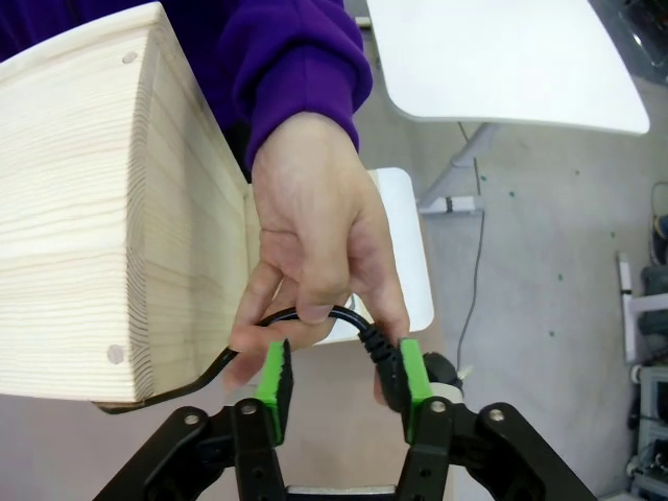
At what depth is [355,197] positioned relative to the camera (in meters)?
0.189

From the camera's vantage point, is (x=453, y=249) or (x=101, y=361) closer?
(x=101, y=361)

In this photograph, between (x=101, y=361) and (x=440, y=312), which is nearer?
(x=101, y=361)

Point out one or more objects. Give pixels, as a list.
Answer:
- cable (348, 314)

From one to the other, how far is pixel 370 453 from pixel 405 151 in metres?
1.264

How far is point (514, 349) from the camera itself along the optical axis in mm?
1364

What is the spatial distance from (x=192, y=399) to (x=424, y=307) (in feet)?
1.035

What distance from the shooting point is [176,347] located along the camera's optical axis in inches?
7.11

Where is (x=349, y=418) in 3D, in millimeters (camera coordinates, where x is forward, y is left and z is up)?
(452, -18, -202)

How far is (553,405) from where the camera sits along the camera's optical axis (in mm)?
1324

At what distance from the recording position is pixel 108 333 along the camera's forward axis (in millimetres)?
131

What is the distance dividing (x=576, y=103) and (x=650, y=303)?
1251mm

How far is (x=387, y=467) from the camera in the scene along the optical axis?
1.447 ft

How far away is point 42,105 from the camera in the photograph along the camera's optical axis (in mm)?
146

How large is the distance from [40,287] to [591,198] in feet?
6.370

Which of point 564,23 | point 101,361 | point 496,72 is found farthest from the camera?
point 564,23

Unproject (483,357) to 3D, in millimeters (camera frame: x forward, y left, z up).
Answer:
(1358, -579, -383)

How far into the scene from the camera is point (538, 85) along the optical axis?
1.865 ft
